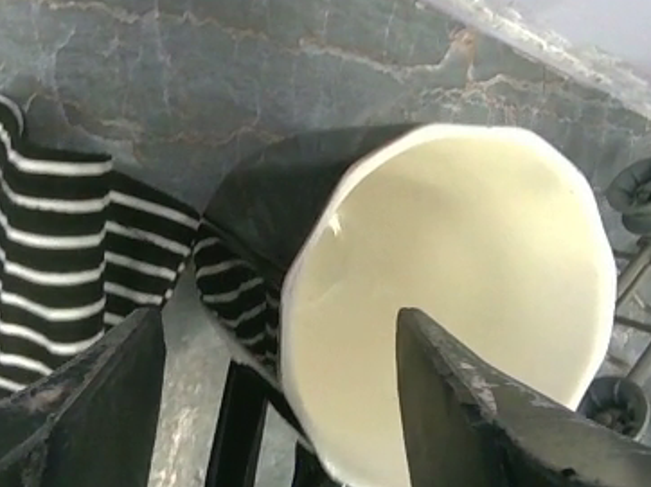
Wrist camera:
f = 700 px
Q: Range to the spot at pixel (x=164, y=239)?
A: 22.4 cm.
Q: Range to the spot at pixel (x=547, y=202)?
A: 16.3 cm.
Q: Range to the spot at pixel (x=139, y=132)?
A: 22.4 cm.
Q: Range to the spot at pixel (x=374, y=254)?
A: 22.9 cm.
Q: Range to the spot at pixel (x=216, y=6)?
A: 22.9 cm.
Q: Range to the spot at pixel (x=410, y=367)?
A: 13.5 cm.
